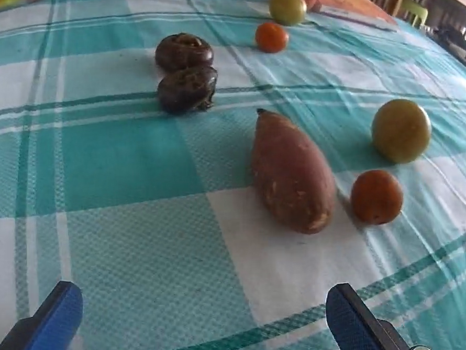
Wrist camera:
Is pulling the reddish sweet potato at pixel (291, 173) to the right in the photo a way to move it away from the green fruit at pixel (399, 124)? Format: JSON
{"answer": "no"}
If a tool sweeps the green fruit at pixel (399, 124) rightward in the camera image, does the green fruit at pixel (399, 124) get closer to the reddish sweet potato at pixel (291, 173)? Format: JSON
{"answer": "no"}
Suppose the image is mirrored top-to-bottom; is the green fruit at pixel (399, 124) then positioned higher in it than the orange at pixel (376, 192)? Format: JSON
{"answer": "no"}
